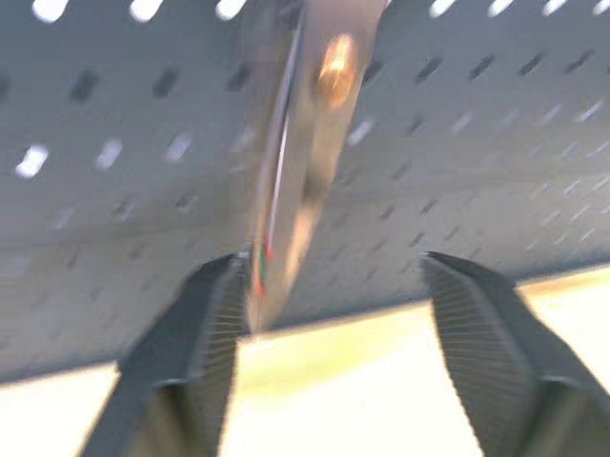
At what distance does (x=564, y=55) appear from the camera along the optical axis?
0.12 meters

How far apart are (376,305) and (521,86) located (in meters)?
0.13

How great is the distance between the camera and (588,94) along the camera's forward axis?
140 millimetres

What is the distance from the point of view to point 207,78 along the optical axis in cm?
9.8

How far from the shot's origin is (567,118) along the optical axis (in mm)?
147

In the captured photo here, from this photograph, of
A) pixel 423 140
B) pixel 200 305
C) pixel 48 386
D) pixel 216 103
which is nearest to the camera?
pixel 200 305

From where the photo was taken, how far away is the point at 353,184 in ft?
0.46

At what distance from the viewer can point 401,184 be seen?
0.488 feet

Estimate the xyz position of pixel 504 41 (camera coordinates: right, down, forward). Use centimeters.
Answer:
(6.1, -5.8, 11.4)

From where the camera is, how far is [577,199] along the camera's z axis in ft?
0.63

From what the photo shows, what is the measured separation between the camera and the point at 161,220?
130 mm

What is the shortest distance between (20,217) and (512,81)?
166 millimetres

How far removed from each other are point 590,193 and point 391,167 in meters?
0.12

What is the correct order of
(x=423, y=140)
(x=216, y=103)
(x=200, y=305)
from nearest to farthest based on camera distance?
(x=200, y=305), (x=216, y=103), (x=423, y=140)

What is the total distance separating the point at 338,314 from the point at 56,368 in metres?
0.14

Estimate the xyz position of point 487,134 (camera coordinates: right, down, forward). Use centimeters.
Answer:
(6.9, -3.6, 14.2)

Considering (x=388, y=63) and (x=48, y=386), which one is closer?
(x=388, y=63)

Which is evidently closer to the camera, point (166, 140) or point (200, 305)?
point (200, 305)

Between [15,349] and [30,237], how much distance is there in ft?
0.25

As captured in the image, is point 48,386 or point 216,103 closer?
point 216,103

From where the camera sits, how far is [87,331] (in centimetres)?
16.7

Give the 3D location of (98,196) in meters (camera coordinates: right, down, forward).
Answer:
(-0.065, -0.010, 0.117)

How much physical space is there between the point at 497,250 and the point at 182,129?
0.18m
